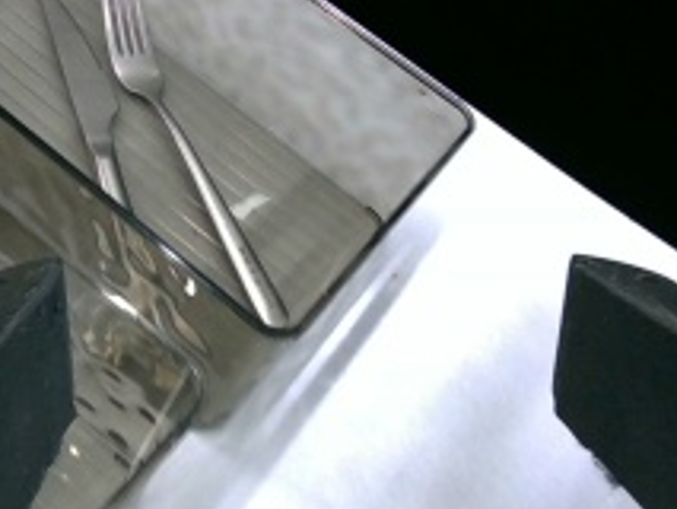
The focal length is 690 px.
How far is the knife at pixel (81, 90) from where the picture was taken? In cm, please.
31.1 cm

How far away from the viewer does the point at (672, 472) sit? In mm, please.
83 mm

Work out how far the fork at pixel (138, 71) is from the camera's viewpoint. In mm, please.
331 mm

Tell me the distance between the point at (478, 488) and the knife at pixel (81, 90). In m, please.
0.246 m

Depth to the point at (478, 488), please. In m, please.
0.283 m

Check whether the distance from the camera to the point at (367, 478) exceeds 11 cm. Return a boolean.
True

